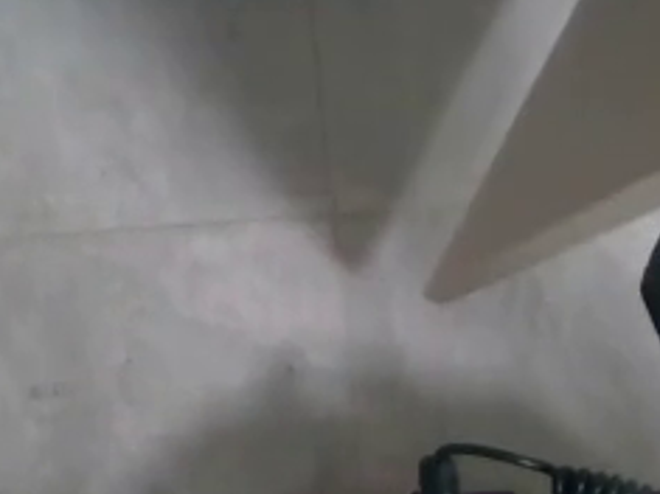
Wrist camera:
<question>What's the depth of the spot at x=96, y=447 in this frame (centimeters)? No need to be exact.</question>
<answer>73 cm</answer>
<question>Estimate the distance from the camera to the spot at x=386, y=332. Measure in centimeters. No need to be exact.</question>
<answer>79 cm</answer>
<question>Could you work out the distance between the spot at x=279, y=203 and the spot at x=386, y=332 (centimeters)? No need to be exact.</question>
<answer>14 cm</answer>
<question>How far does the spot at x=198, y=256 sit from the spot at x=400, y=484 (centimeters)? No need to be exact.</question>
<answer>25 cm</answer>
